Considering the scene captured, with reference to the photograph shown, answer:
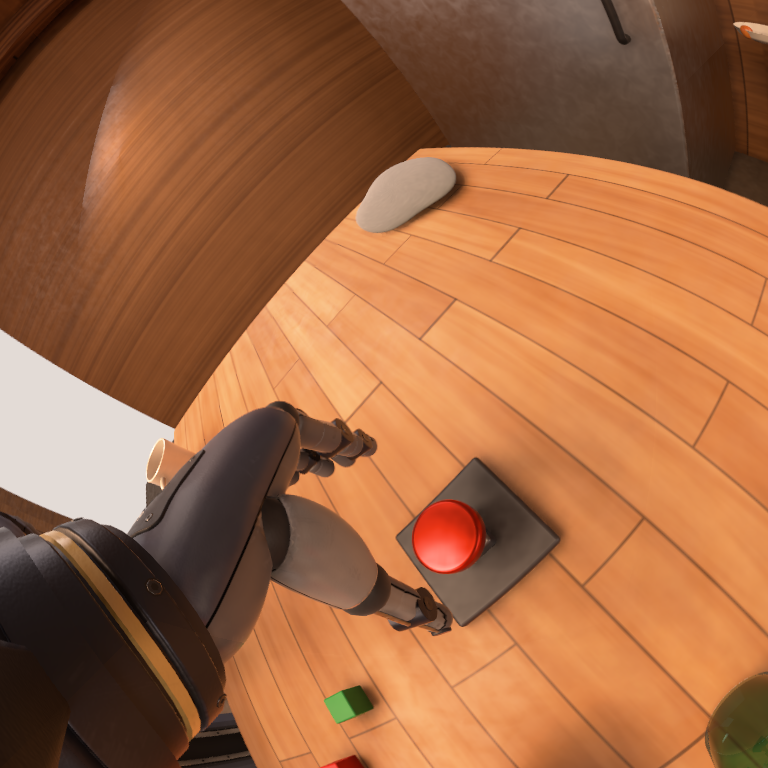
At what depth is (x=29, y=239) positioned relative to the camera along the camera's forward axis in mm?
1184

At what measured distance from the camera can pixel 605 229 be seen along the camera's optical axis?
32.8cm

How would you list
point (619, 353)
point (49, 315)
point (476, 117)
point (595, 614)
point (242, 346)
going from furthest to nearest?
point (49, 315), point (476, 117), point (242, 346), point (619, 353), point (595, 614)

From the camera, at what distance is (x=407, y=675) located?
0.236m

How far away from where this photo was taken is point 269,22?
4.025 ft

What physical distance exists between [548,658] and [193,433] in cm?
76.6

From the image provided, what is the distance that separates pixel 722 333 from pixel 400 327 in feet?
1.246

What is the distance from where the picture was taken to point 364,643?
0.275 meters

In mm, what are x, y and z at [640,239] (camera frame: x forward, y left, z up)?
(294, -291, 164)

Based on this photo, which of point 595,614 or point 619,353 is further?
point 619,353

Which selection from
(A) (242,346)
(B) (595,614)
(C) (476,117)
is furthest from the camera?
(C) (476,117)

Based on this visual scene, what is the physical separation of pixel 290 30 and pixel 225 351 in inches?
91.62

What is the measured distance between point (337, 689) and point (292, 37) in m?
2.807

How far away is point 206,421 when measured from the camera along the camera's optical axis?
26.84 inches

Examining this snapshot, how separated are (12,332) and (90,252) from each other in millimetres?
843

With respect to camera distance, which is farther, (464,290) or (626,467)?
(464,290)

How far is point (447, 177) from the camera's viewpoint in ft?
1.737

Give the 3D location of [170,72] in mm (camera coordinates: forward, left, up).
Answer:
(1160, 1256, 1833)

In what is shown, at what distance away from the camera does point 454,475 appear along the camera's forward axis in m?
0.314

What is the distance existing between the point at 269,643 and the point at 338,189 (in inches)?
97.28

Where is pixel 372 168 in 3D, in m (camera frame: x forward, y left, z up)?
(2.161, 0.083, 1.550)

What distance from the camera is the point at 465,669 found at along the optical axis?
0.215 metres

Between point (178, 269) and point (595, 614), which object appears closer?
point (595, 614)
